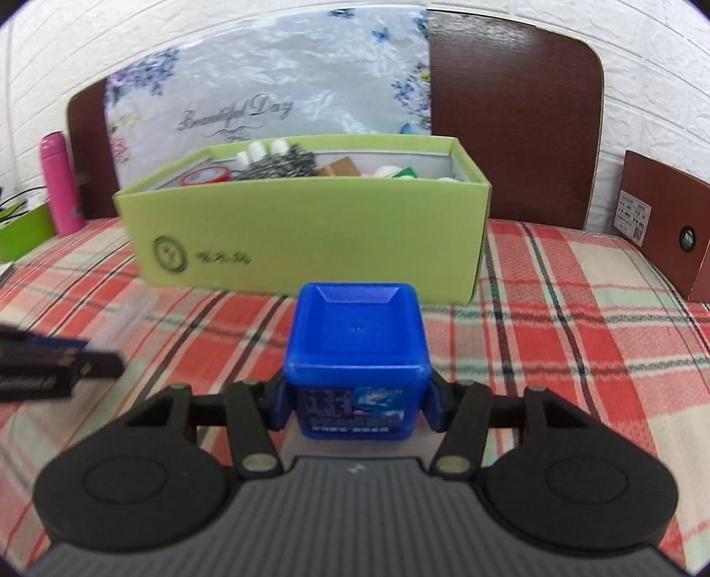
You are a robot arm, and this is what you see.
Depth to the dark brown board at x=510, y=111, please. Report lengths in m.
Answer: Around 0.296 m.
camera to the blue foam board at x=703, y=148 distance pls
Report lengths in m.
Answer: Not in this picture.
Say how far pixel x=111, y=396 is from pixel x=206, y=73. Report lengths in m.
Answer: Around 0.383 m.
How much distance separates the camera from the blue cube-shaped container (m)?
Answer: Around 0.114 m.
